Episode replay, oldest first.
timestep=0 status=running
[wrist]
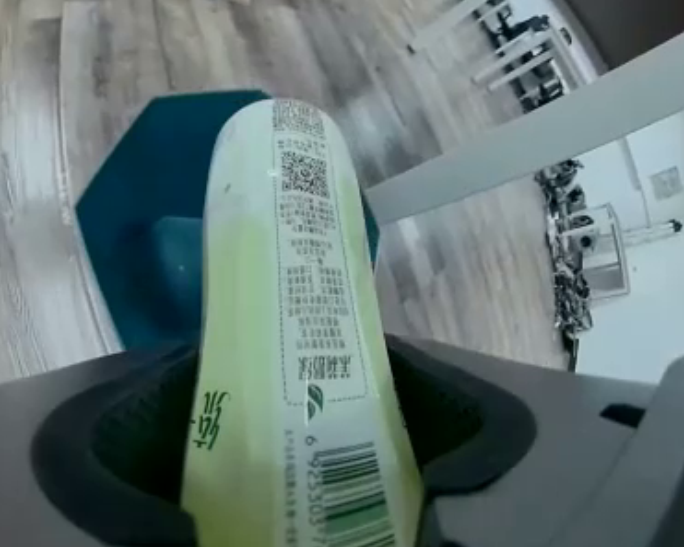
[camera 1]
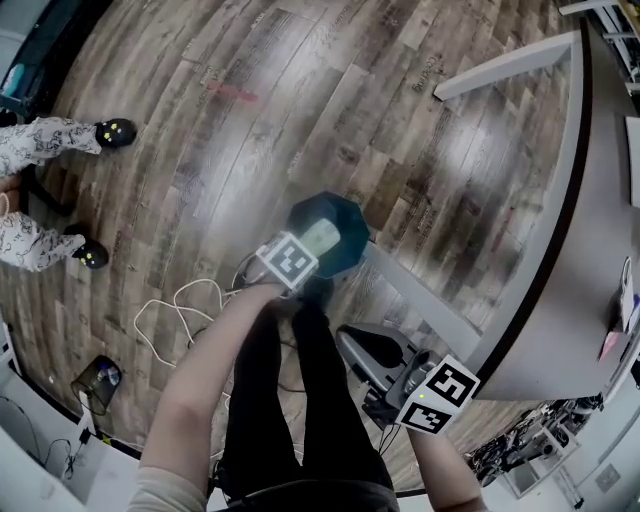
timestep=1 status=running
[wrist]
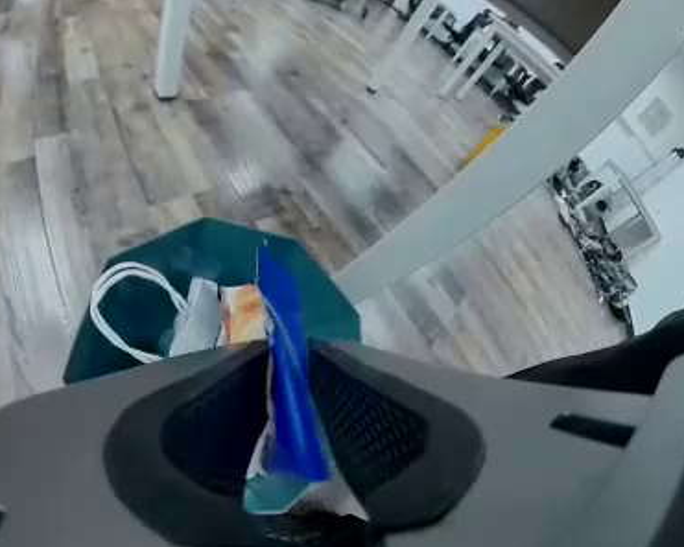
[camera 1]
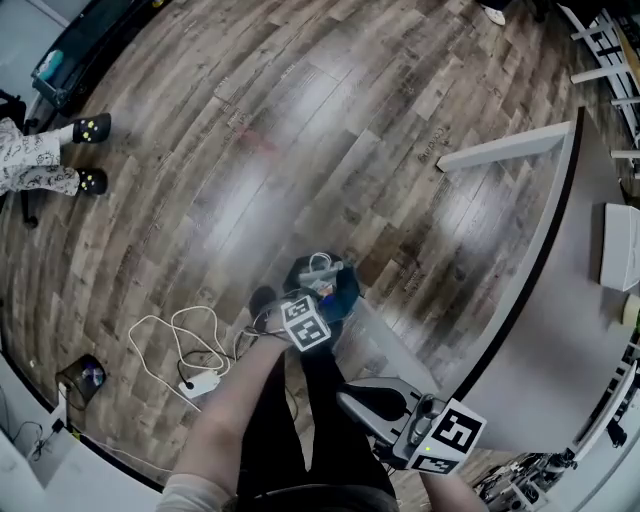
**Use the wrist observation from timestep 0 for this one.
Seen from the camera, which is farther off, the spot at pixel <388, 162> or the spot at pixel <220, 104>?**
spot at pixel <388, 162>

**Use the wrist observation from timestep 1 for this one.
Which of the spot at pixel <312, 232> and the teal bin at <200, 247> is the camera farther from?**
spot at pixel <312, 232>

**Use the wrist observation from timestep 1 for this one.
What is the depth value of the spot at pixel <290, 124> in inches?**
32.7

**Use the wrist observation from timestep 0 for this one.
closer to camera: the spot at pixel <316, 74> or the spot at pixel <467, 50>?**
spot at pixel <316, 74>

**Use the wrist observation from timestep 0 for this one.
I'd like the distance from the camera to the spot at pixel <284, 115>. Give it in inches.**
3.5

